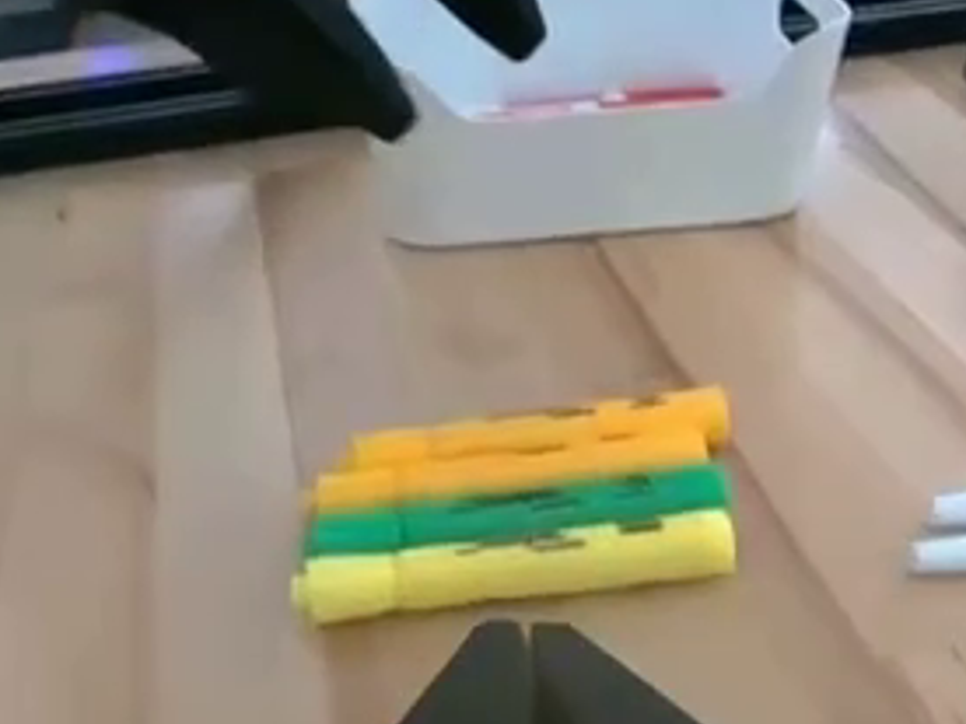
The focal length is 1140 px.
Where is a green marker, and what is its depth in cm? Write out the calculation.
Location: (488, 519)
Edge pixels: (308, 541), (724, 485)
Size in the image = sqrt((724 - 308)**2 + (541 - 485)**2) = 420 px
True size ~ 11.8 cm
Distance from the camera = focal length * true size / size in the image = 1140 * 11.8 / 420 = 32.0 cm
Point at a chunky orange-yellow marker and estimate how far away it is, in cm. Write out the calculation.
Location: (691, 407)
Edge pixels: (353, 438), (730, 415)
Size in the image = sqrt((730 - 353)**2 + (438 - 415)**2) = 378 px
True size ~ 11.7 cm
Distance from the camera = focal length * true size / size in the image = 1140 * 11.7 / 378 = 35.3 cm
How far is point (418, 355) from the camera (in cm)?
41.5
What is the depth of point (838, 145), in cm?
52.7
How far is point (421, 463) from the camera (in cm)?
34.0
